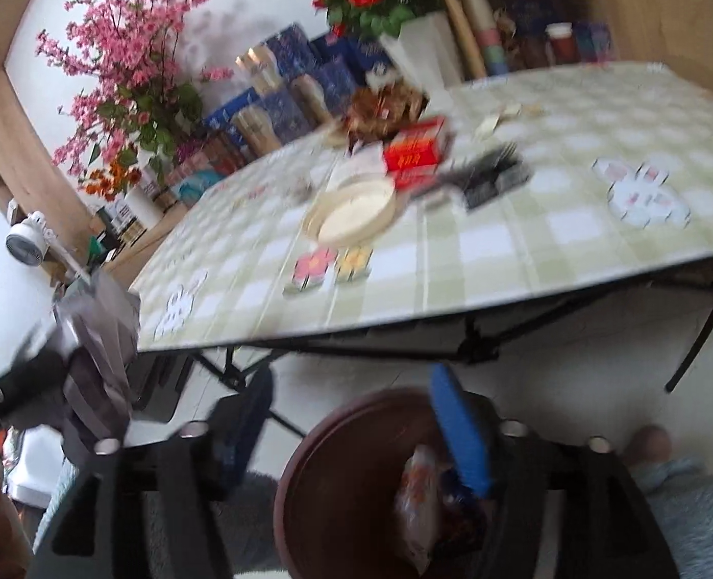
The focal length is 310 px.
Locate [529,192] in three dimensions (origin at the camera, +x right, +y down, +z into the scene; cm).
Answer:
(13.3, -7.5, 20.9)

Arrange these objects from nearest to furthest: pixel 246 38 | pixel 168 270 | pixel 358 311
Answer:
pixel 358 311, pixel 168 270, pixel 246 38

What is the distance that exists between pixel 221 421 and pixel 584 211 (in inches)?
9.28

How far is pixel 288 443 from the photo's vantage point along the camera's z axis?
2.325ft

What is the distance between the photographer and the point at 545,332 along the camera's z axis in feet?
2.02

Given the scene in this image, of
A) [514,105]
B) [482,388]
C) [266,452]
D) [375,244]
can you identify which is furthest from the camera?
[266,452]

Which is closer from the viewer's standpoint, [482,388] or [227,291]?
[227,291]

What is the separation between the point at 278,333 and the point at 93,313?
0.13 metres

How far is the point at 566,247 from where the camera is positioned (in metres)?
0.16

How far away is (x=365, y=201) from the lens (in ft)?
0.99

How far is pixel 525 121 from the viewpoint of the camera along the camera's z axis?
0.965ft

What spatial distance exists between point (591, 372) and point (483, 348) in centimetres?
38.8

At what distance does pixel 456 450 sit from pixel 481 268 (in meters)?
0.13

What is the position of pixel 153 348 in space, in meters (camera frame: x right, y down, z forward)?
(-0.230, 0.066, 0.298)

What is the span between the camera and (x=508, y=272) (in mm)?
170

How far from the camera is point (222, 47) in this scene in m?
0.80

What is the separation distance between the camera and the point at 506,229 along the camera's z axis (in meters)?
0.19

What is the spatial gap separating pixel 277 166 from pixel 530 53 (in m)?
0.65

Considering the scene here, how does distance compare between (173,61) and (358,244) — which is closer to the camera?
(358,244)

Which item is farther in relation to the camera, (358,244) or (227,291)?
(227,291)

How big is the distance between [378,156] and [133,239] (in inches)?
52.65

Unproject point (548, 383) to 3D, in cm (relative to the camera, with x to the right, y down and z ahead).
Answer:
(39.3, 19.2, 53.5)

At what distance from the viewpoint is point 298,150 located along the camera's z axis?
1.940 feet
